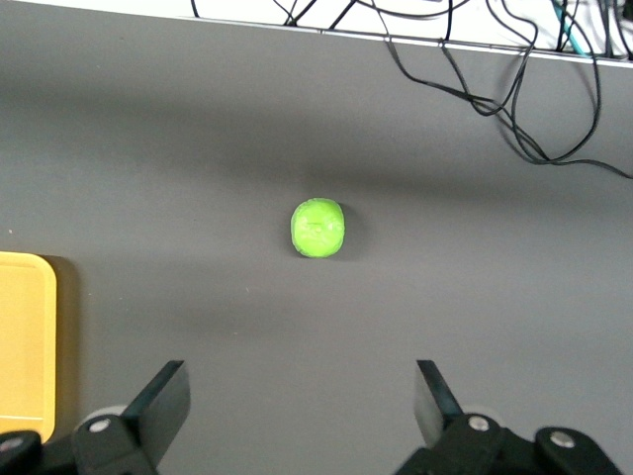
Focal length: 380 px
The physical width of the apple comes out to 2.5 inches.
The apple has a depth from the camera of 17.2 inches.
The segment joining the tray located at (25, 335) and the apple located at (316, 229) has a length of 17.3 inches.
